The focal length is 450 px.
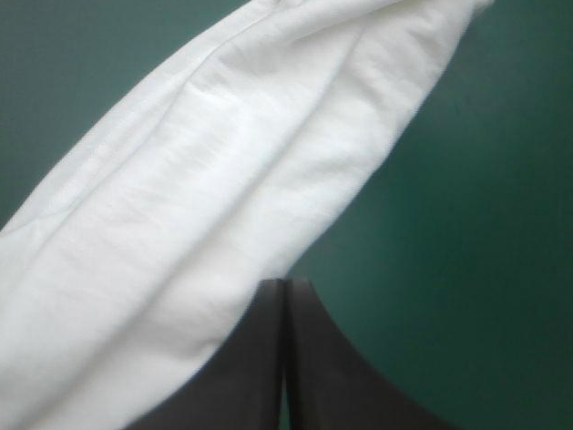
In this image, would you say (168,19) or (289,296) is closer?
(289,296)

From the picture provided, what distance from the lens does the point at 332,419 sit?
6.2cm

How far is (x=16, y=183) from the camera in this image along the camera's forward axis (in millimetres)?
229

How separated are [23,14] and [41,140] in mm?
77

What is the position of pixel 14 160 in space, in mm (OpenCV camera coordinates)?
(-139, -28, 231)

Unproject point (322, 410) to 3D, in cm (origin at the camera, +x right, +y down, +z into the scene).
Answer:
(0.5, 2.7, 6.5)

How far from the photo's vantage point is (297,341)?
0.287 feet

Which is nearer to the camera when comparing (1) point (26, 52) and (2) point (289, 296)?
(2) point (289, 296)

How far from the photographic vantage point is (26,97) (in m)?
0.241

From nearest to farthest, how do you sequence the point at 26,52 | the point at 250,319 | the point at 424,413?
the point at 424,413
the point at 250,319
the point at 26,52

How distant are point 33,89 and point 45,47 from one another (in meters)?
0.026

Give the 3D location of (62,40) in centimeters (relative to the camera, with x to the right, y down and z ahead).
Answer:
(-12.4, -9.6, 24.6)

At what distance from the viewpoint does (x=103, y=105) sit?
245mm

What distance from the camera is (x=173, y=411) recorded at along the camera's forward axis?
6.5 centimetres

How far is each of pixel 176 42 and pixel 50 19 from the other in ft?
0.230

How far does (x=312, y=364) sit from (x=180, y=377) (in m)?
0.143

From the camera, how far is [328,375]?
0.246ft

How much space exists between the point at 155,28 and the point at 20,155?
0.102m

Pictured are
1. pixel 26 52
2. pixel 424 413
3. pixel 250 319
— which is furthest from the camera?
pixel 26 52

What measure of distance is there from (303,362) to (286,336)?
0.067 ft

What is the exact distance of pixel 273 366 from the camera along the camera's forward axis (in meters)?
0.081

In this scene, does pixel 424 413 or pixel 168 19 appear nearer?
pixel 424 413

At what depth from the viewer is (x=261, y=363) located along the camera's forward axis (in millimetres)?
79
